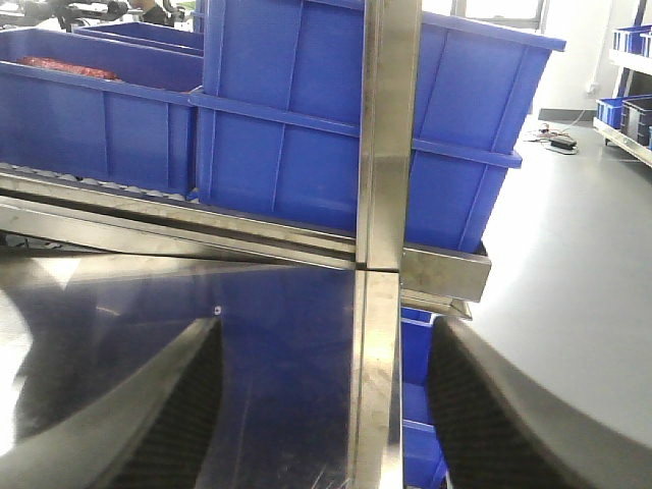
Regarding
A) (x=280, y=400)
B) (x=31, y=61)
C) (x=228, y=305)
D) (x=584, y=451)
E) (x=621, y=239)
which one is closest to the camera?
(x=584, y=451)

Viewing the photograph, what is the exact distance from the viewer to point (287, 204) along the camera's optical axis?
0.788 meters

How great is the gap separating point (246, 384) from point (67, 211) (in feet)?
1.434

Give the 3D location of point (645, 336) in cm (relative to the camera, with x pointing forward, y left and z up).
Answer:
(187.7, -118.3, -40.3)

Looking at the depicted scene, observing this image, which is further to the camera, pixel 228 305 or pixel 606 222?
pixel 606 222

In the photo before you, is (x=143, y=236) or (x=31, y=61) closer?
(x=143, y=236)

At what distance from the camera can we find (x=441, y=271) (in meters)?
0.763

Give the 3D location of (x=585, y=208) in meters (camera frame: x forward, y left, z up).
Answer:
(2.939, -1.505, 0.112)

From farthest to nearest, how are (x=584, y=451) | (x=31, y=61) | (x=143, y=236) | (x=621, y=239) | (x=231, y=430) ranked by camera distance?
(x=621, y=239) → (x=31, y=61) → (x=143, y=236) → (x=231, y=430) → (x=584, y=451)

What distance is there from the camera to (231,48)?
69.8cm

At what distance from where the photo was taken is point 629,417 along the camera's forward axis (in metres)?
1.530

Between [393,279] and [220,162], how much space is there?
0.317 metres

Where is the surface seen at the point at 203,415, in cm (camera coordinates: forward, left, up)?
(10.4, 2.5, -3.8)

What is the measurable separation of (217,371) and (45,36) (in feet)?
3.843

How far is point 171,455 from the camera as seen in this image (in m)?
0.083

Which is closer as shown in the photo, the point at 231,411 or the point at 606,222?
the point at 231,411

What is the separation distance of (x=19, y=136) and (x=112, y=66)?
329 millimetres

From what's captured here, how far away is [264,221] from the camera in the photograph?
29.92 inches

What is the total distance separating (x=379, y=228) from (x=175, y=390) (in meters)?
0.605

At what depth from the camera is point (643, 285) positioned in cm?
218.4

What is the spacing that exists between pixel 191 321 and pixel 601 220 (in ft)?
9.125

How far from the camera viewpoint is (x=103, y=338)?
0.546 m

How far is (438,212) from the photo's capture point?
30.37 inches
